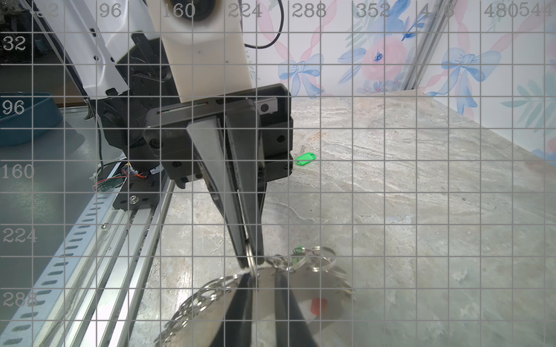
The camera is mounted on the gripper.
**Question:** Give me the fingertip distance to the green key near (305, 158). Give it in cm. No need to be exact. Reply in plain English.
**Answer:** About 32cm from the green key near (305, 158).

